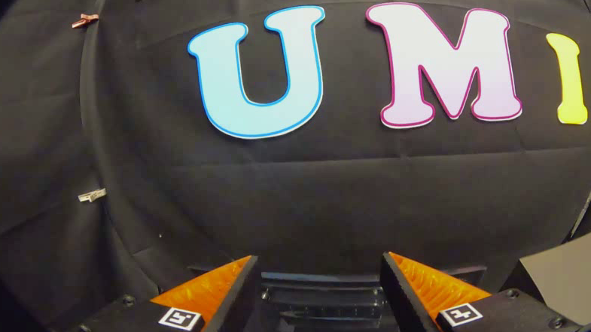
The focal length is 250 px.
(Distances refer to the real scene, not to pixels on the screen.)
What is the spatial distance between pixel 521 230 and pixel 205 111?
909 millimetres

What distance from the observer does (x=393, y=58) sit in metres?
0.421

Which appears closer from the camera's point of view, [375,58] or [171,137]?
[375,58]

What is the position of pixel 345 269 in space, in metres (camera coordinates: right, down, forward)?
(0.124, 0.315, 0.589)

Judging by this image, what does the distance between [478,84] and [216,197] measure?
69.1 cm

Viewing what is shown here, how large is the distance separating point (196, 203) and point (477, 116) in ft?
2.396

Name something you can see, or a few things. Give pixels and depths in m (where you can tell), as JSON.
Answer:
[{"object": "black cloth wall", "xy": [323, 193], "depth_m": 0.539}, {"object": "lid", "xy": [323, 309]}]

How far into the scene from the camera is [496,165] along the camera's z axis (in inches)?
16.82

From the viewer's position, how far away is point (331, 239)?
1.865ft

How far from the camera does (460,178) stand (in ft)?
1.503

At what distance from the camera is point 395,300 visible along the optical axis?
0.328 ft

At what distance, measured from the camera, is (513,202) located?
43.4cm

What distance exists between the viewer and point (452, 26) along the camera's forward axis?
362 millimetres

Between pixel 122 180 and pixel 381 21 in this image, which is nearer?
pixel 381 21

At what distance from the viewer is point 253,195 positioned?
0.581 meters

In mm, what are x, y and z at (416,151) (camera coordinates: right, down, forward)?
(250, -34, 467)

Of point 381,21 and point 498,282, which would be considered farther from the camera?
point 498,282

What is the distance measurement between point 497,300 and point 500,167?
0.543 m
